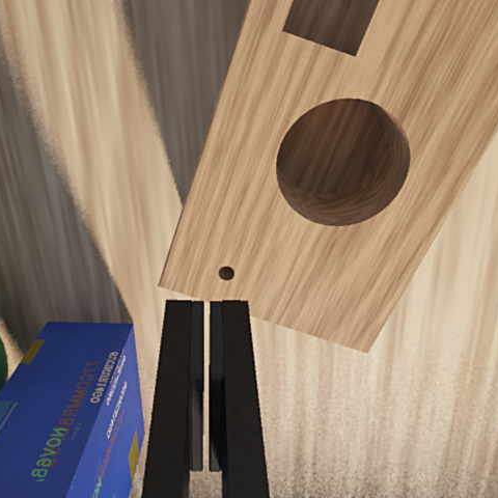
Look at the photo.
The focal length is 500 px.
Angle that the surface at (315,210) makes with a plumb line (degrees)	0
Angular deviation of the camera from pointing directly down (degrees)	25
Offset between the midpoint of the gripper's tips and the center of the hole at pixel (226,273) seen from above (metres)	0.005
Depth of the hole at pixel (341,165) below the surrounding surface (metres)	0.024
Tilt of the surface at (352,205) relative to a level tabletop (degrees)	90
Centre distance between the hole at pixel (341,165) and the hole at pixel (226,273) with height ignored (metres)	0.038
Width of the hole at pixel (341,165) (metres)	0.029
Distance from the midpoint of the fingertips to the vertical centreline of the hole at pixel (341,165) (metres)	0.036
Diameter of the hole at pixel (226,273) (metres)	0.004
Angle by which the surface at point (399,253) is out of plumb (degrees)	90
